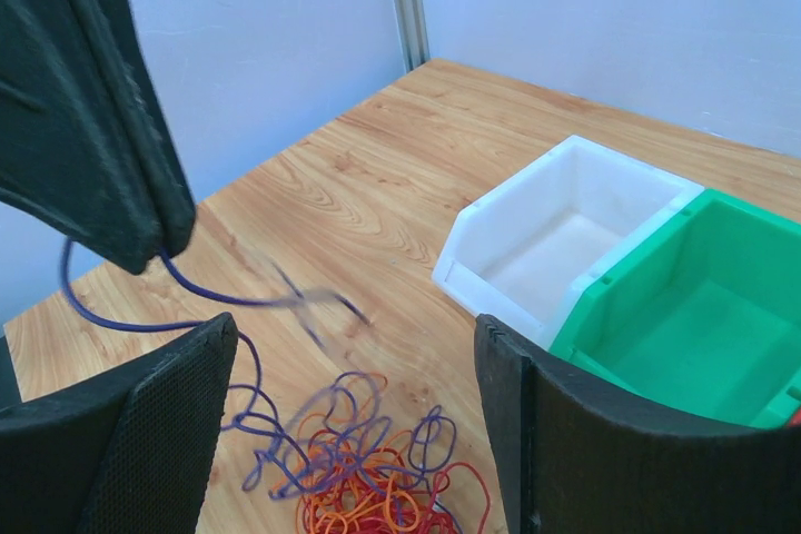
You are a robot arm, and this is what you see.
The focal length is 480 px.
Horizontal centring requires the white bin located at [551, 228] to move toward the left.
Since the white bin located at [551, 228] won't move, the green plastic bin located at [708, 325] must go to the left in the image to meet it.
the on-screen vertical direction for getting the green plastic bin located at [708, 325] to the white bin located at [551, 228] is up
